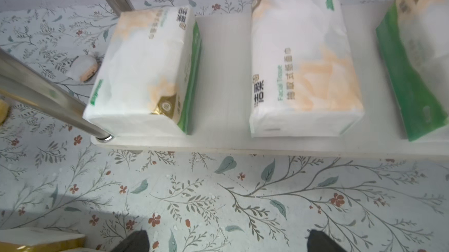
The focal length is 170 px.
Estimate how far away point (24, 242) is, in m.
0.193
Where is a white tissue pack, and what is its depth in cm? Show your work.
Pixel: (306, 91)
Endpoints: (251, 64), (352, 63)
Size in pixels = √((352 - 251)² + (64 - 63)²) = 101 px
Physical size ≈ 8.4 cm
Depth = focal length · physical size / size in pixels = 170 · 8.4 / 101 = 14.1 cm
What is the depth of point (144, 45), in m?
0.176
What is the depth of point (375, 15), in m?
0.227
